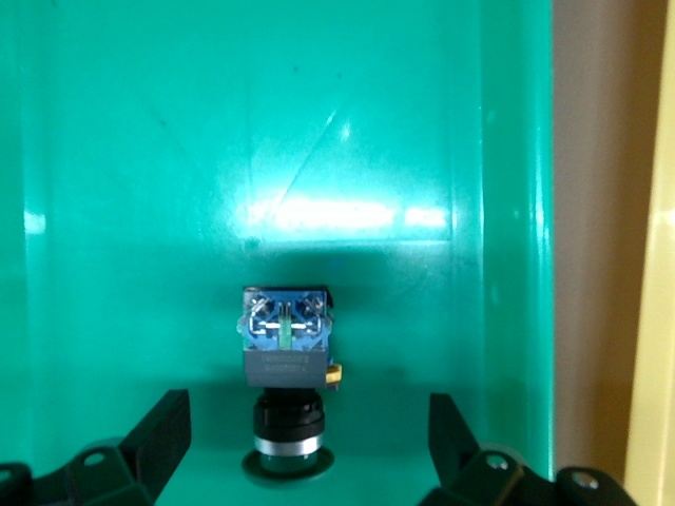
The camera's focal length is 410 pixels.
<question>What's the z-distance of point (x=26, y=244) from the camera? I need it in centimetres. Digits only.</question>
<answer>18.9</answer>
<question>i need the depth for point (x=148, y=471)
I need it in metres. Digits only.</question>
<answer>0.117</answer>
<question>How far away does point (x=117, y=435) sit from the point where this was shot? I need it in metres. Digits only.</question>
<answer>0.190</answer>
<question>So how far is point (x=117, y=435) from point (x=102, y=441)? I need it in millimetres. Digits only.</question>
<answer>7</answer>
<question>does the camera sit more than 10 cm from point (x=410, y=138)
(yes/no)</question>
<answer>yes</answer>
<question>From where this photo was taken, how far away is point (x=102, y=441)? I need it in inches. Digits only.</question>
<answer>7.3</answer>
